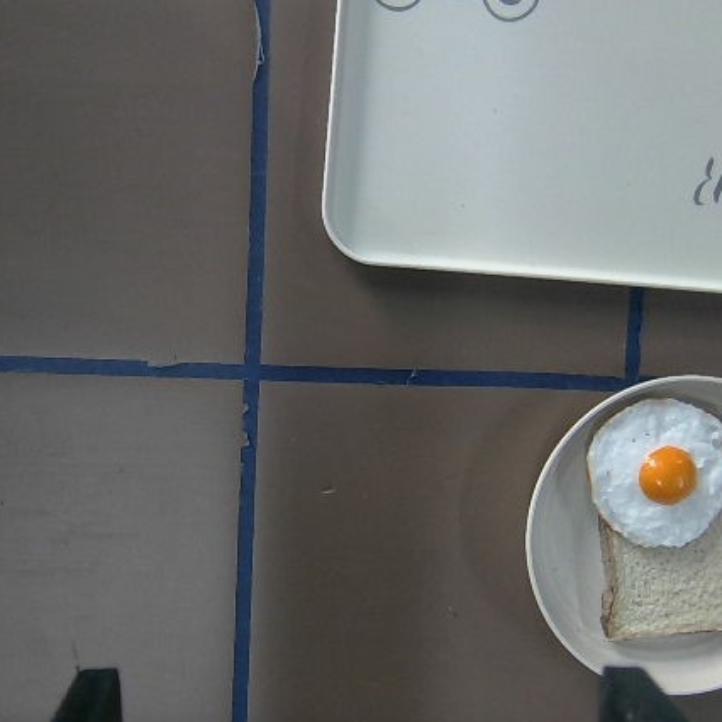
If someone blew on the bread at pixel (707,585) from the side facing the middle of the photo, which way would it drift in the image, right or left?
right
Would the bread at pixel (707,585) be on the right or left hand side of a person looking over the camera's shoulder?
right
